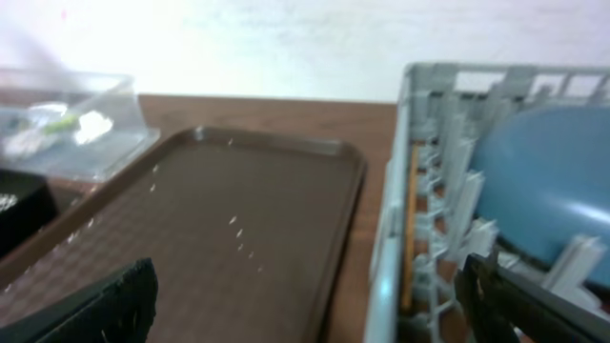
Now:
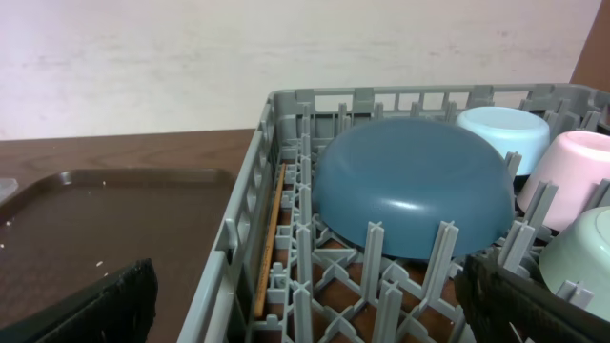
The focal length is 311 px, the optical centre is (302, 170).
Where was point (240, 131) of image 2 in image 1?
[359, 104]
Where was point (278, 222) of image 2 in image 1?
[416, 210]
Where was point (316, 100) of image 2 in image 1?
[460, 76]
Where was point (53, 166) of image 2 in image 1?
[186, 121]
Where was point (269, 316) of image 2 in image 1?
[419, 315]
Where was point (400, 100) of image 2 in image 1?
[570, 84]
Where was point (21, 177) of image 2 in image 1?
[163, 128]
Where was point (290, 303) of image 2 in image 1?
[439, 304]
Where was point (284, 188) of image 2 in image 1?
[417, 172]
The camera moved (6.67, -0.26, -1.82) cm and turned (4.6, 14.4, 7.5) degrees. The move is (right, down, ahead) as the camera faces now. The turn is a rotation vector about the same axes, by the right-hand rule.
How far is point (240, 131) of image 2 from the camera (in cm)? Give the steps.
In image 1: (359, 104)
Lens distortion: small
Corrected for the turn = (359, 104) rotated by (-4.6, -14.4, -7.5) degrees = (273, 129)
Disparity in x = 273 - 240 = 33 px
Pixels from centre = 273 - 302 = -29 px
Depth = (focal length * move right - pixels from centre * move ahead) / disparity = (311 * 6.67 - (-29) * (-1.82)) / 33 = (2074.37 - 52.78) / 33 = 2021.59 / 33 = 61.3 cm
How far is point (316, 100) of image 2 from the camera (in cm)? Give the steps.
In image 1: (460, 76)
Lens distortion: small
Corrected for the turn = (460, 76) rotated by (-4.6, -14.4, -7.5) degrees = (359, 96)
Disparity in x = 359 - 316 = 43 px
Pixels from centre = 359 - 302 = 57 px
Depth = (focal length * move right - pixels from centre * move ahead) / disparity = (311 * 6.67 - 57 * (-1.82)) / 43 = (2074.37 - (-103.74)) / 43 = 2178.11 / 43 = 50.7 cm
